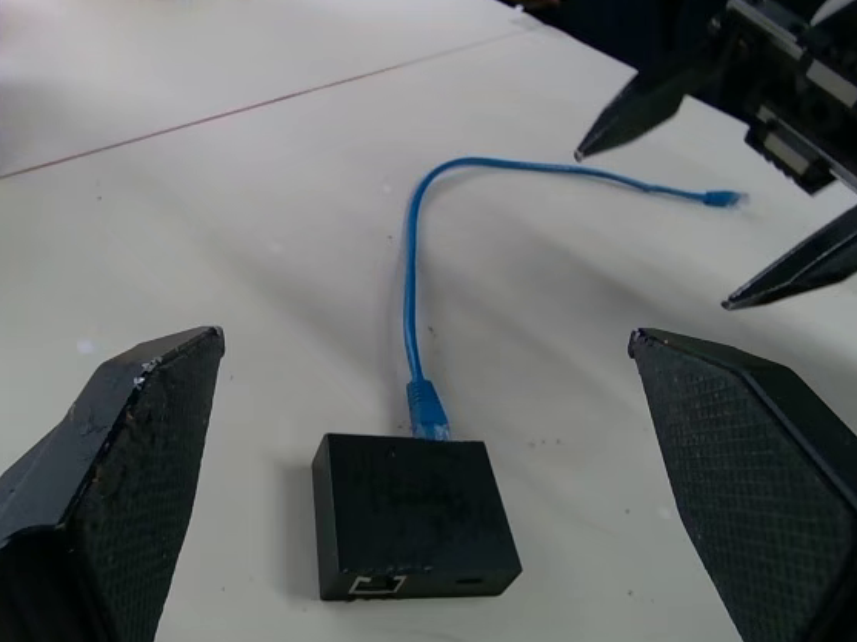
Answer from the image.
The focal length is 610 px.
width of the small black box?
5.3 cm

